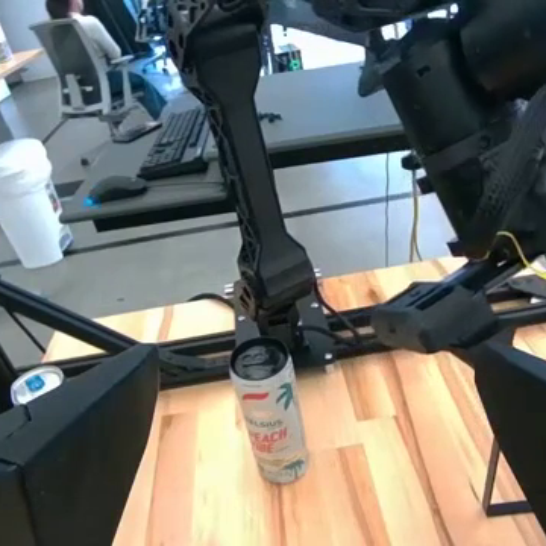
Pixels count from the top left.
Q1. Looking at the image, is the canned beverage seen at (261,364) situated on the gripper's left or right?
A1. left

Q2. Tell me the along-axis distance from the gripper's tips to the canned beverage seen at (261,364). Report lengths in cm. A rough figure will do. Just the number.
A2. 28

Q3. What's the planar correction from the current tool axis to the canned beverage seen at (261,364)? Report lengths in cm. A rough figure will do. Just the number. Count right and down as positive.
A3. (-2, 17)

